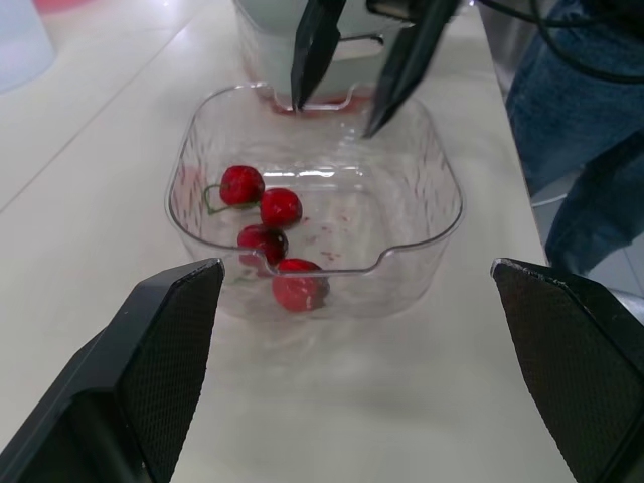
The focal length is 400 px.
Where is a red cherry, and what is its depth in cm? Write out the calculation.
Pixel: (280, 208)
Endpoints: (260, 208), (301, 208)
Apparent size = 301 − 260 = 41 px
Real size ≈ 2.8 cm
Distance from the camera = focal length × real size / apparent size = 400 × 2.8 / 41 = 27.3 cm
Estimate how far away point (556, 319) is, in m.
0.076
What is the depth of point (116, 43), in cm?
46.9
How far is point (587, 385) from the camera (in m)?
0.068
